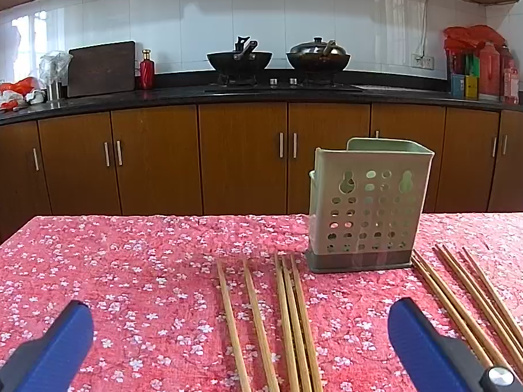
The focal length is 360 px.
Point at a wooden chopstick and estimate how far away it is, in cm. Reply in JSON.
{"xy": [230, 314], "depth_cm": 31.9}
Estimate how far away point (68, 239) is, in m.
0.466
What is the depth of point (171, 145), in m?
1.455
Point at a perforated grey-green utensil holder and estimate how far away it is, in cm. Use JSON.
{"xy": [367, 189], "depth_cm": 35.2}
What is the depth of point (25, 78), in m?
1.781
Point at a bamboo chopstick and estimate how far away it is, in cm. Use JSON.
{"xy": [297, 277], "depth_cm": 37.4}
